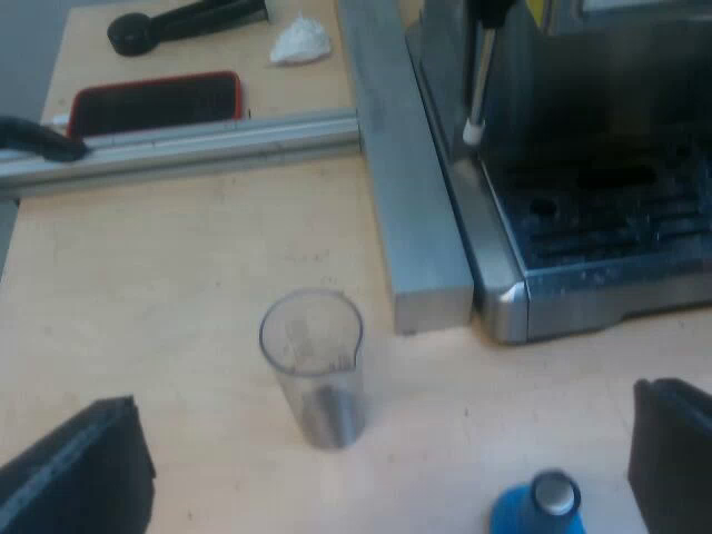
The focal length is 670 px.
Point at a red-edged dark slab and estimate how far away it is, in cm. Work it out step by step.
Location: (157, 104)
Edges: (70, 114), (241, 93)
Apparent size = sqrt((241 - 70)^2 + (114 - 93)^2) = 172 px
Real size: about 14.8 cm
Distance from the camera = focal length * real size / apparent size = 670 * 14.8 / 172 = 57.7 cm
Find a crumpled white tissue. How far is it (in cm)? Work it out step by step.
Location: (300, 41)
Edges: (275, 42), (328, 36)
Apparent size = sqrt((328 - 275)^2 + (42 - 36)^2) = 53 px
Real size: about 5.0 cm
Distance from the camera = focal length * real size / apparent size = 670 * 5.0 / 53 = 63.2 cm
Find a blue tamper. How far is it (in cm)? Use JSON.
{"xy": [540, 506], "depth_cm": 32.3}
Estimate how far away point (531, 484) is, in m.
0.331
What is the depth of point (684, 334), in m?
0.453
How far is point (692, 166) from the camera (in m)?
0.465
